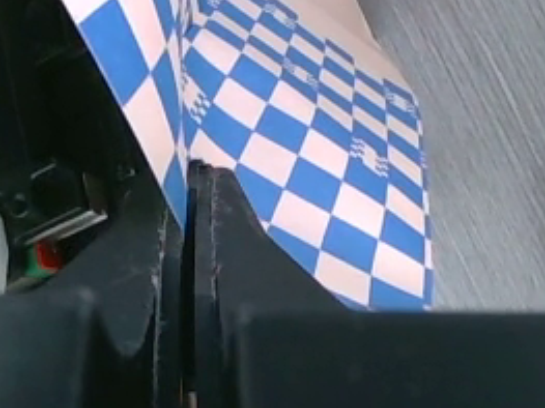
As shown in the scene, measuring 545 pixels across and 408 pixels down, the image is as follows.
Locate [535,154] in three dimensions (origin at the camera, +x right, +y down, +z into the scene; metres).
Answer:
(0.124, -0.025, 0.395)

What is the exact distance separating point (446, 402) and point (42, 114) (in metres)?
0.153

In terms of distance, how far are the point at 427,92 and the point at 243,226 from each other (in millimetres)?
292

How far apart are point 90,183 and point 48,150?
0.45 inches

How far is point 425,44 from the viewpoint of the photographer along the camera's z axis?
0.381 m

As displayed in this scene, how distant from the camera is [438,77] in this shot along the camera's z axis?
385mm

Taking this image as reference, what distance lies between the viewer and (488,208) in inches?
15.80

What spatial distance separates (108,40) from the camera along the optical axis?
0.375 ft

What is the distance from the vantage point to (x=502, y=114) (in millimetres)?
390

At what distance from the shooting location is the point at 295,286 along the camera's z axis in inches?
3.58

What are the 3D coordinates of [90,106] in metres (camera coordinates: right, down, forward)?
(-0.041, -0.022, 0.181)

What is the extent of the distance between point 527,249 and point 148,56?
0.319m

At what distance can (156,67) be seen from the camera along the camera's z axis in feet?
0.414

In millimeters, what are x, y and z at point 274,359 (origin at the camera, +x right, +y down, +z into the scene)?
(0, 8, 42)

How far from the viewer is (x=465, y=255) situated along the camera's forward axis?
407 mm

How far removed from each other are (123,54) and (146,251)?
0.108ft

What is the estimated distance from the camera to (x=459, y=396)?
0.035 metres
